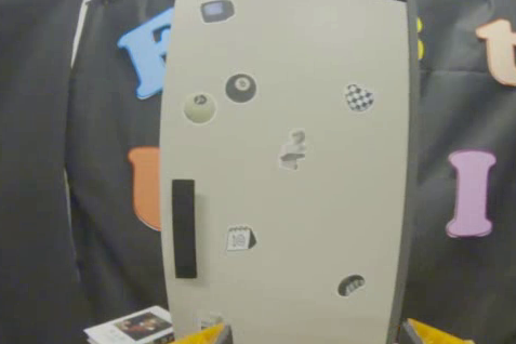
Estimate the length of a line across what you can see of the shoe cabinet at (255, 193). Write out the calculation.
Actual size ~ 37.3 cm
Opposite edges: (160, 189), (412, 201)
Size in the image = sqrt((412 - 160)**2 + (201 - 189)**2) = 252 px
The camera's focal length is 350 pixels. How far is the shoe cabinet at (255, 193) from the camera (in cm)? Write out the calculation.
Depth = focal length * actual size / size in the image = 350 * 37.3 / 252 = 51.8 cm
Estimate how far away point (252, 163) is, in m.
0.475
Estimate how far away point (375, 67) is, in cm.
49.0
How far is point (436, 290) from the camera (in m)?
1.095
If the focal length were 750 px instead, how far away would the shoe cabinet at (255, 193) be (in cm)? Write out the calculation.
Depth = focal length * actual size / size in the image = 750 * 37.3 / 252 = 111.0 cm
